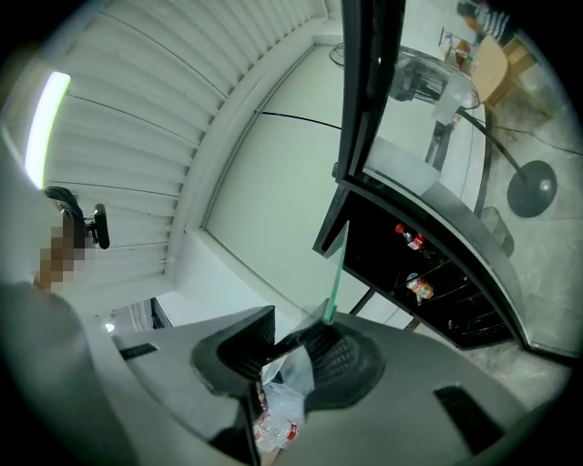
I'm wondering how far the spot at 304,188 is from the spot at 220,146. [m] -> 1.069 metres
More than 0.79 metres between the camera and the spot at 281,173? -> yes
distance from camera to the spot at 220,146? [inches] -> 49.3 inches
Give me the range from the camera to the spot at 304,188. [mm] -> 1146 millimetres
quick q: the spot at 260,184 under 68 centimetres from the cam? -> no
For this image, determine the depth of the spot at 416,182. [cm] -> 15.0 centimetres
